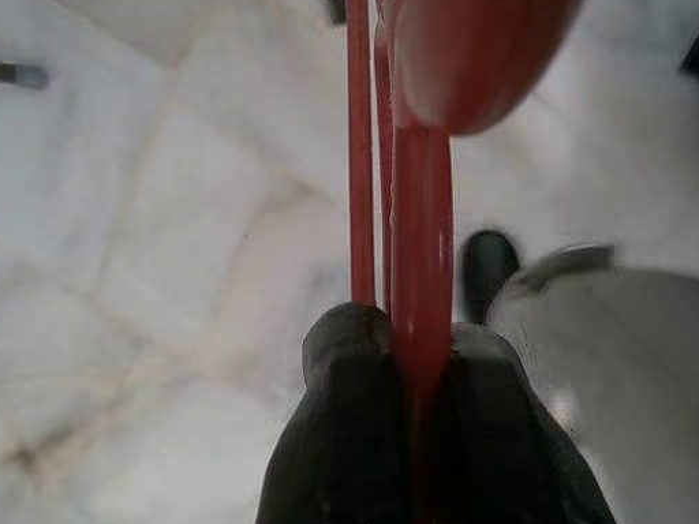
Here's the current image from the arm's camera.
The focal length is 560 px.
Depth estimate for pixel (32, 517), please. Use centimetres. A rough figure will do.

The depth is 72 cm.

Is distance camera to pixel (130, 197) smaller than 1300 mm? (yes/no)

Yes.

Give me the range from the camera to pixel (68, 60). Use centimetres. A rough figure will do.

Depth: 65 cm.

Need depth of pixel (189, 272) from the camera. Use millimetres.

651 mm from the camera.

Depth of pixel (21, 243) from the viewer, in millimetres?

It's roughly 683 mm from the lens.

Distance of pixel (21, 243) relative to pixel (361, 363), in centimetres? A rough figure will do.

~73 cm

